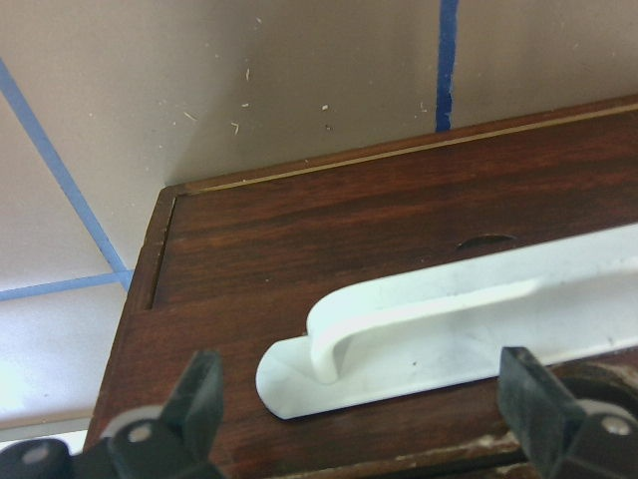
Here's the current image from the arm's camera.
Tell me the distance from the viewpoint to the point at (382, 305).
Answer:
Roughly 16.0 centimetres
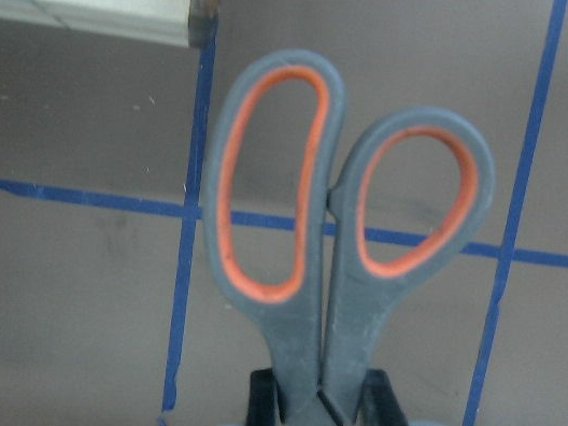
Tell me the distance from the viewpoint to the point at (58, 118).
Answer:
Roughly 33.7 centimetres
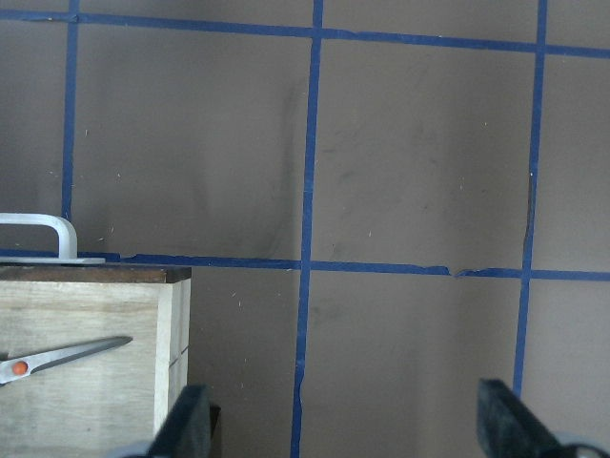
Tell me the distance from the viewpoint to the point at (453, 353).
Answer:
Roughly 47.5 centimetres
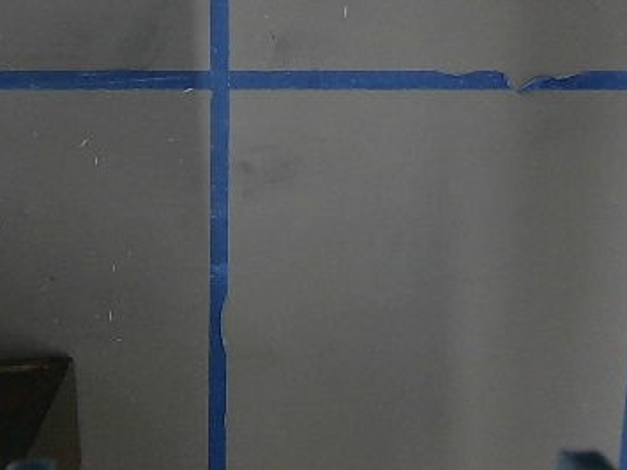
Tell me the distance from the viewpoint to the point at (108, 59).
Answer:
Roughly 41.6 centimetres
